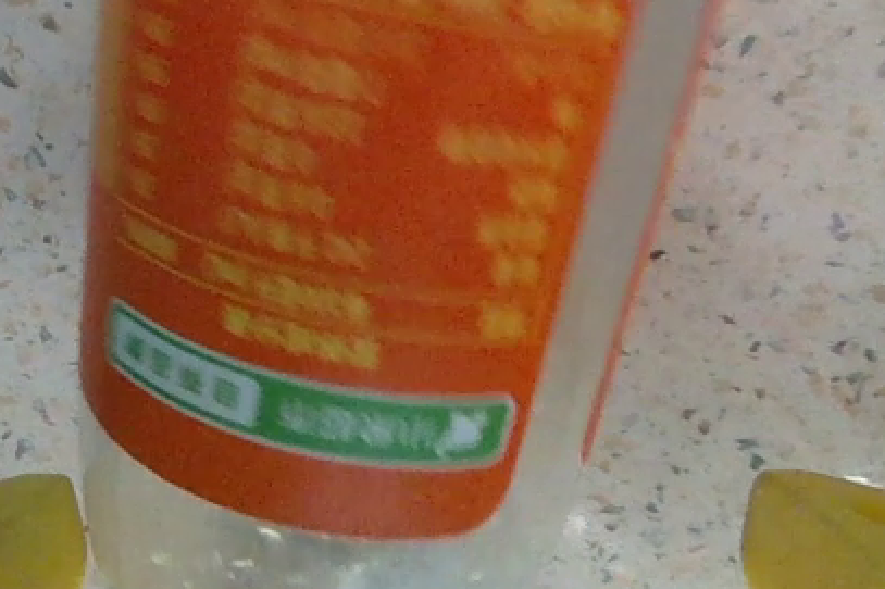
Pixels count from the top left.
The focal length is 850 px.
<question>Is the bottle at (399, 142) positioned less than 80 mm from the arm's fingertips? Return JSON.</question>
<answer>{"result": true}</answer>
